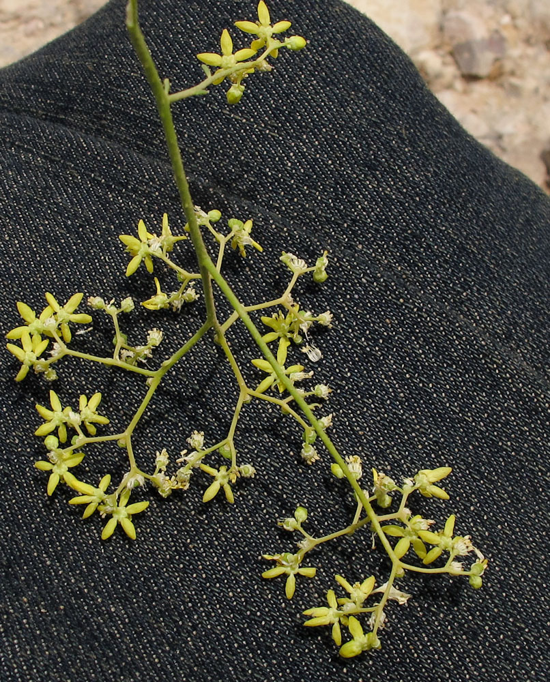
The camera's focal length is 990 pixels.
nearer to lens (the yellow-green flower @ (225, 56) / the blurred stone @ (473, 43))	The yellow-green flower
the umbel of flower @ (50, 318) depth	21 cm
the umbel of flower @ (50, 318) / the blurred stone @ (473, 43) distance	24 cm
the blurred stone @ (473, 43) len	3 cm
